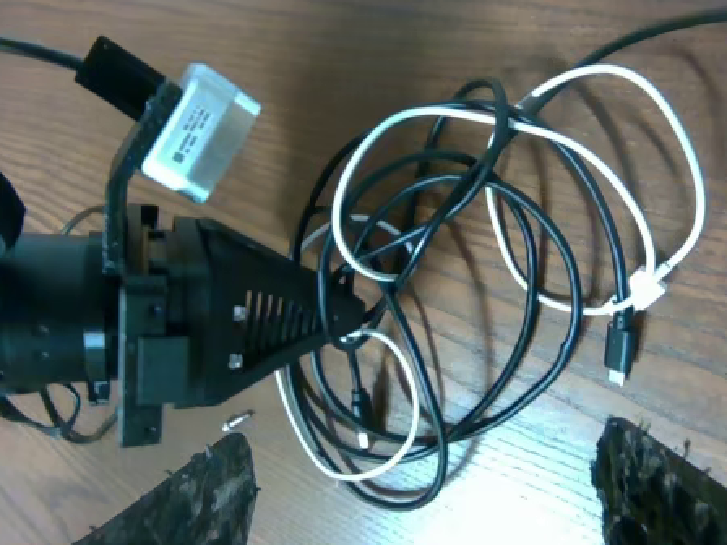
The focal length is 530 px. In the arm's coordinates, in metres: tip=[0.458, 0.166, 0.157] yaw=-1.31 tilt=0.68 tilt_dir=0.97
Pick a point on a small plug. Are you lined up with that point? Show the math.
Small plug: at (620, 338)
Going straight down, the gripper lands at: (579, 388)
Gap right in the image ≈ 0.019 m
Gap up in the image ≈ 0.024 m
Image right, in the arm's axes = (cos(yaw), sin(yaw)) = (cos(-1.31), sin(-1.31)) = (0.258, -0.966)
Image up, in the arm's axes = (-sin(yaw), cos(yaw)) = (0.966, 0.258)
Move = gap right * image right + gap up * image up = 0.019 * (0.258, -0.966) + 0.024 * (0.966, 0.258) = (0.028, -0.012) m
Target = tip + move = (0.458, 0.166) + (0.028, -0.012) = (0.486, 0.154) m
Distance to move = sqrt(0.028^2 + (-0.012)^2) = 0.030 m
Lined up (within 0.02 m)? 0.030 >= 0.02, so no
